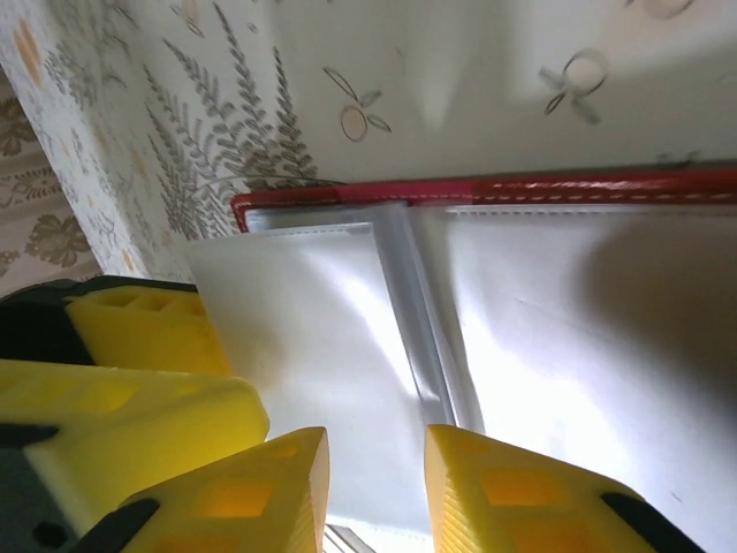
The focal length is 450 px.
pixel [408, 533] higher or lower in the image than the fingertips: lower
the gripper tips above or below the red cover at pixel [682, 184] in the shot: below
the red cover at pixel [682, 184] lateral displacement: right 4.0 cm
